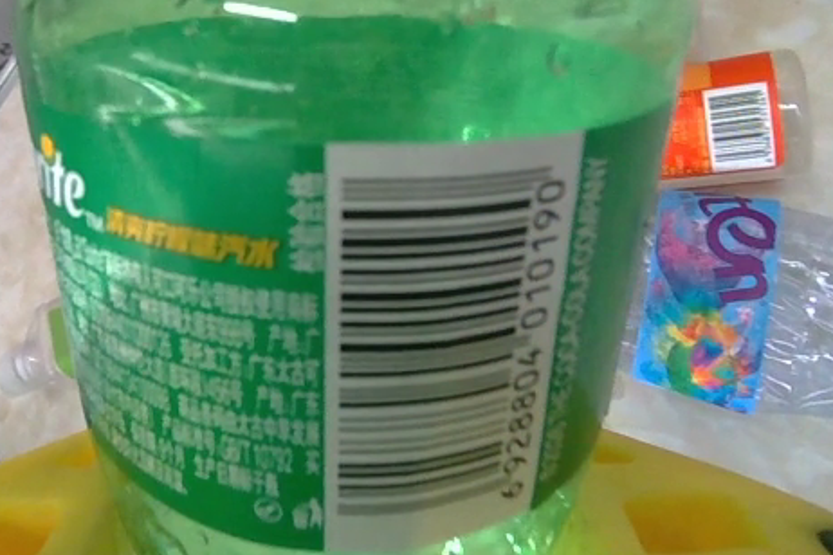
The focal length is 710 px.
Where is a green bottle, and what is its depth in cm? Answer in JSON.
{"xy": [348, 53], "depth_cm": 5.1}
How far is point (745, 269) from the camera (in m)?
0.290
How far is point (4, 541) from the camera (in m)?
0.070
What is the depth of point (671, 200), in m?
0.315
